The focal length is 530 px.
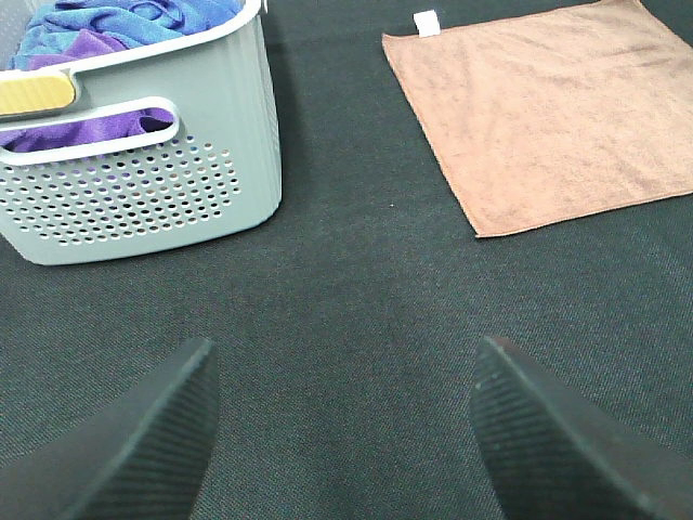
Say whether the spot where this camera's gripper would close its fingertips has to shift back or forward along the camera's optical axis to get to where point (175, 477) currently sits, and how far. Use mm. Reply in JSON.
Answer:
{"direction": "back", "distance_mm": 24}

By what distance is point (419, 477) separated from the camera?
0.336 metres

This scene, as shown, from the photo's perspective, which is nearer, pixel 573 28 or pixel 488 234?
pixel 488 234

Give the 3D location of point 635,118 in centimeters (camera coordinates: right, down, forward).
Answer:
(29.6, -12.0, 54.9)

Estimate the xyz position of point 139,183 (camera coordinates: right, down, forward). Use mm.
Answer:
(-152, -39, 397)

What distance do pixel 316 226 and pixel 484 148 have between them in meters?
0.190

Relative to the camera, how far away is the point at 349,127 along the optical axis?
1.858 feet

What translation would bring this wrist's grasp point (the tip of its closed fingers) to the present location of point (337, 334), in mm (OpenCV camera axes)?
(-5, 43, 284)

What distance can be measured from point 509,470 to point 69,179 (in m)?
0.367

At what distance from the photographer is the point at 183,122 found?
36.8 cm

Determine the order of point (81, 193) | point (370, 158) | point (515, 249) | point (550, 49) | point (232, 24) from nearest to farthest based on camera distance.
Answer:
point (232, 24) < point (81, 193) < point (515, 249) < point (370, 158) < point (550, 49)

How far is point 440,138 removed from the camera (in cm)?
54.7

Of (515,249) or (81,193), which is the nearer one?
(81,193)

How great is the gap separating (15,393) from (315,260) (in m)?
0.240

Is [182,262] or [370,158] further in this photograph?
[370,158]

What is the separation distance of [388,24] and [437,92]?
6.35 inches

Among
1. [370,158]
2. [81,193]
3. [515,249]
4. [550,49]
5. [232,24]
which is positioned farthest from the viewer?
[550,49]

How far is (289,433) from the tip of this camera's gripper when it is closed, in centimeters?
26.0

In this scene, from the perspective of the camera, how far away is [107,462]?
7.1 centimetres

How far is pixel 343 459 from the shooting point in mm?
345

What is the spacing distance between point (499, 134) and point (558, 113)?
72mm

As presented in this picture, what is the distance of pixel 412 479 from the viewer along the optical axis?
335mm

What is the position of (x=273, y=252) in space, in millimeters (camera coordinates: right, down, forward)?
(-61, 14, 460)

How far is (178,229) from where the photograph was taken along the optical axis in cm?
44.4

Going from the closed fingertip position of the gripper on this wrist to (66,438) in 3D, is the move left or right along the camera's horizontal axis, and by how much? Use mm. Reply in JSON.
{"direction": "left", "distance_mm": 40}

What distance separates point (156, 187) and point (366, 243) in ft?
0.577

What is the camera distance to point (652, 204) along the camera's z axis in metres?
0.473
